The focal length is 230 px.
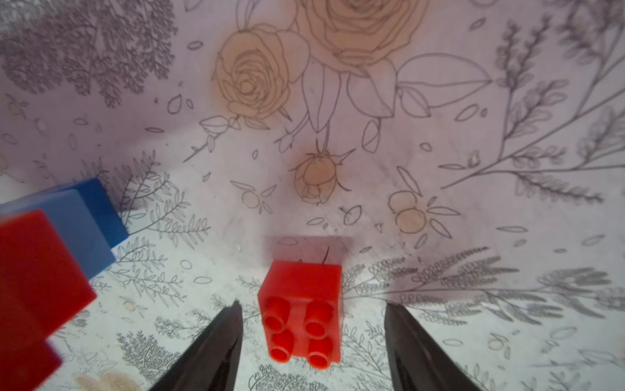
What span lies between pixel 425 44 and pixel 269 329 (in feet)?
0.339

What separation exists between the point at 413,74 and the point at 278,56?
0.137 feet

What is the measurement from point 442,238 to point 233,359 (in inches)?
3.46

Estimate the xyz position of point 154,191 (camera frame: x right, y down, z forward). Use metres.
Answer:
(-0.071, -0.002, 0.105)

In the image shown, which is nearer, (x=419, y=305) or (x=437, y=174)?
(x=437, y=174)

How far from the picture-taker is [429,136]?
0.074 m

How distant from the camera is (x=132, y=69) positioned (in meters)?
0.085

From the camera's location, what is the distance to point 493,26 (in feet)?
0.200

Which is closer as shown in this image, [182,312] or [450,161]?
[450,161]

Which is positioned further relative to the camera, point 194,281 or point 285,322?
point 194,281

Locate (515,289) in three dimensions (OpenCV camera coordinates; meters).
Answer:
(0.076, 0.033, 0.089)

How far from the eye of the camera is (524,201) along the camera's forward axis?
7.6cm

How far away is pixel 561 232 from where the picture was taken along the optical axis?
78 mm

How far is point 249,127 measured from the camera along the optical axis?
0.085 m

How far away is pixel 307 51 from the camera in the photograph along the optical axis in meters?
0.071

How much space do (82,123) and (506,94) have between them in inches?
6.19

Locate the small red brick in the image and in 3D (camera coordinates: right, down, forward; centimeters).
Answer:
(301, 309), at (-0.4, 4.0, 8.9)

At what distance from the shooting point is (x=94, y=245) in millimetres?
92
